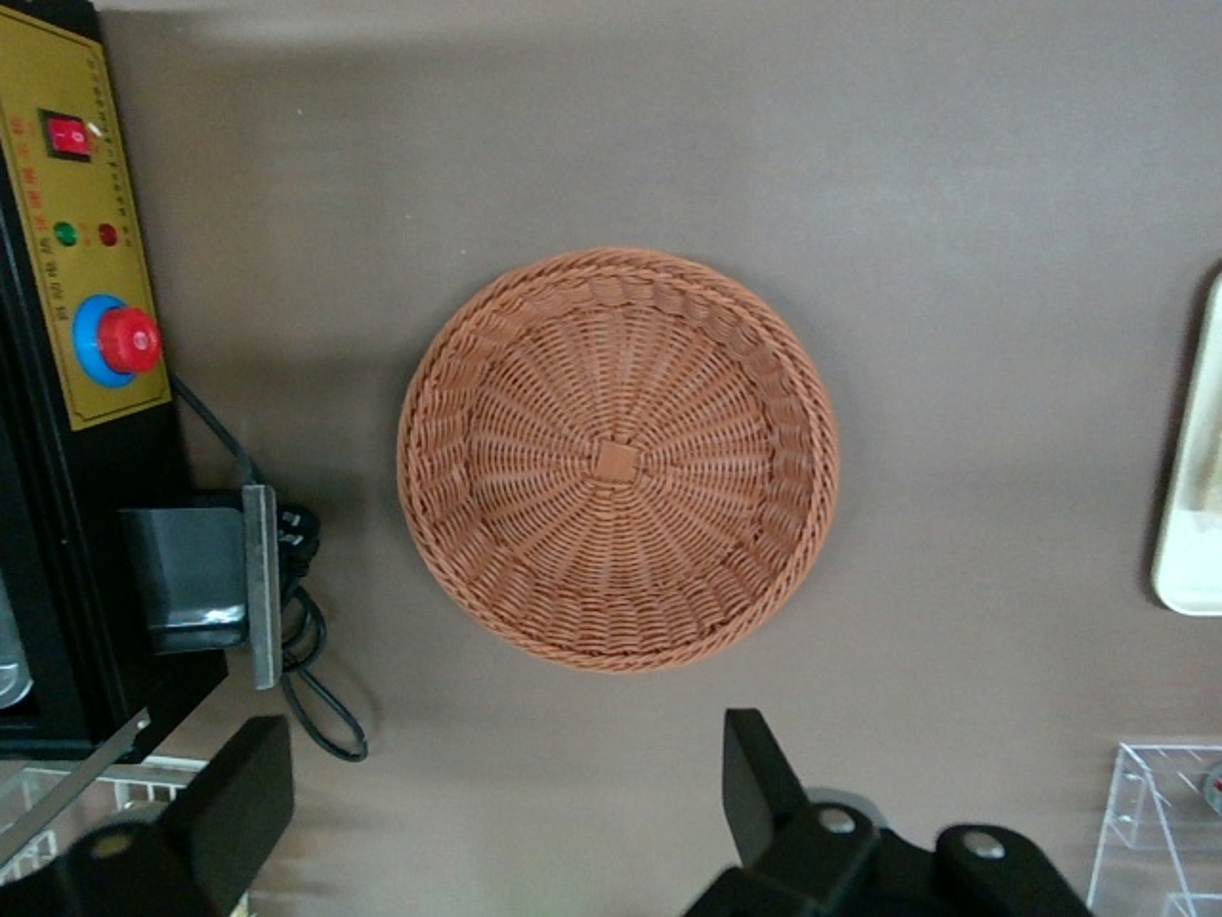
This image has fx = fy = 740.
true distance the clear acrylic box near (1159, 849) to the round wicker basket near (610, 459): 57.0 cm
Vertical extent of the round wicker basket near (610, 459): 5.8 cm
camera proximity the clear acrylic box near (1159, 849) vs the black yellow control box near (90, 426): the black yellow control box
